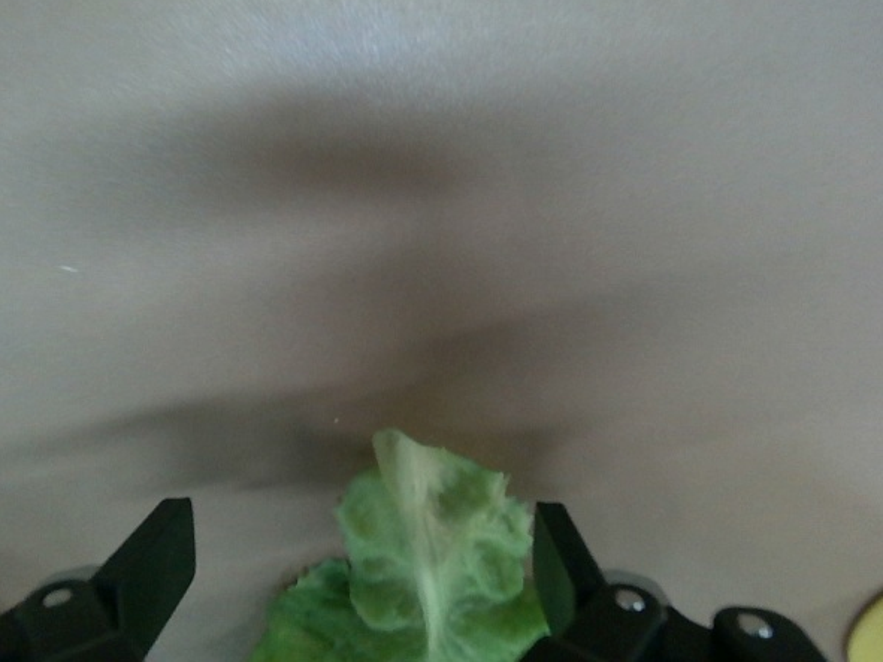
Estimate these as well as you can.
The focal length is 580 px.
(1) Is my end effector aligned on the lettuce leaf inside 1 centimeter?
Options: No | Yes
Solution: No
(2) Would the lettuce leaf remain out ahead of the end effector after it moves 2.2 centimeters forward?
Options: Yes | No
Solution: No
